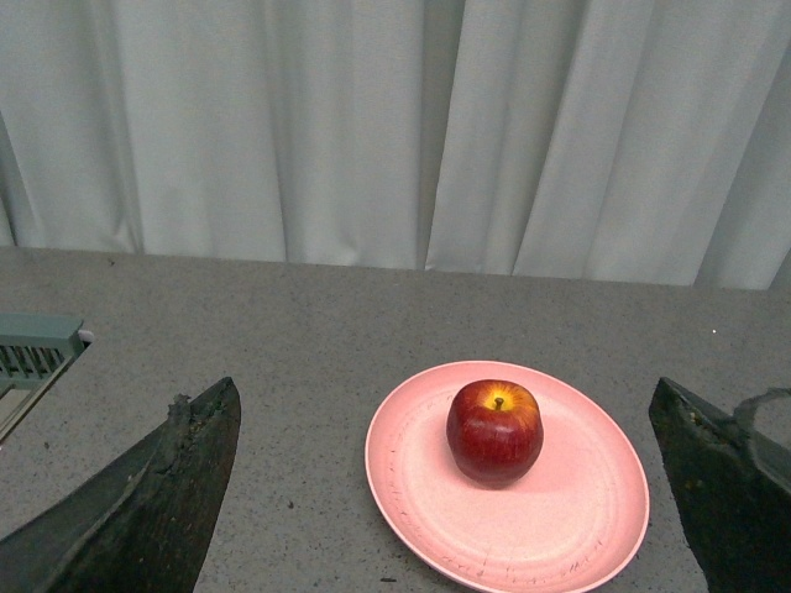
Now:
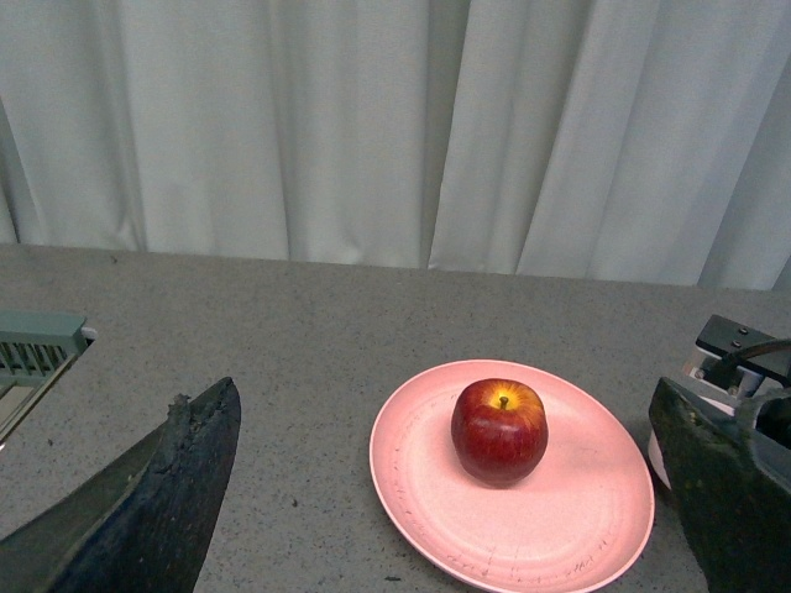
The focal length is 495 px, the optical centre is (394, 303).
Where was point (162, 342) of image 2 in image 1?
[159, 345]
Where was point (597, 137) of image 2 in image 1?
[593, 138]
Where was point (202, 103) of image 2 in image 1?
[197, 105]
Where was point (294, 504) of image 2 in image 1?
[290, 506]
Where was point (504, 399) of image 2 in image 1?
[499, 400]
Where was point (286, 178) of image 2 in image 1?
[282, 180]
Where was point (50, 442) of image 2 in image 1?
[46, 445]
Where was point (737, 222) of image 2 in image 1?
[733, 222]
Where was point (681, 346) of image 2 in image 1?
[677, 346]
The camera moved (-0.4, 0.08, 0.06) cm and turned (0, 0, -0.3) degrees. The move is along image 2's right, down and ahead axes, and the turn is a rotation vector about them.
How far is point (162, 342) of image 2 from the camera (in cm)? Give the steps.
Match in image 1: (159, 345)
Lens distortion: small
With the camera's turn undone = (159, 345) rotated by (0, 0, 0.3) degrees = (159, 344)
Parallax in x = 159 − 162 = -3 px, too small to triangulate
Depth ≈ 54.5 cm
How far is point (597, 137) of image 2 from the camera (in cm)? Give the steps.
Match in image 1: (593, 138)
Lens distortion: small
With the camera's turn undone = (593, 138) rotated by (0, 0, 0.3) degrees = (594, 139)
Parallax in x = 594 − 597 = -3 px, too small to triangulate
Depth ≈ 58.8 cm
